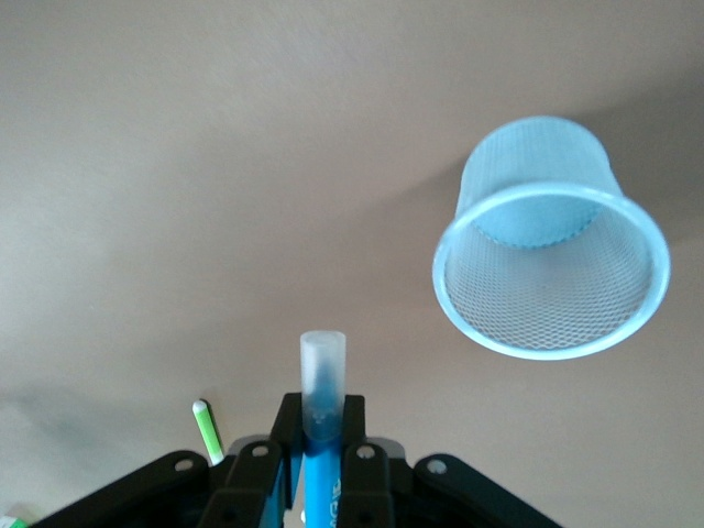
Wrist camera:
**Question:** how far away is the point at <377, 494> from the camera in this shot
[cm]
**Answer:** 9.4 cm

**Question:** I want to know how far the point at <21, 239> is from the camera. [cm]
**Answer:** 42.3 cm

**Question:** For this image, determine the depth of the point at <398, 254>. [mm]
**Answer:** 306 mm

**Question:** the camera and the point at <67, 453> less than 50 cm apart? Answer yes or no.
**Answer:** No

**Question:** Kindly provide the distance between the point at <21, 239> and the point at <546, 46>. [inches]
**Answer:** 19.2 in

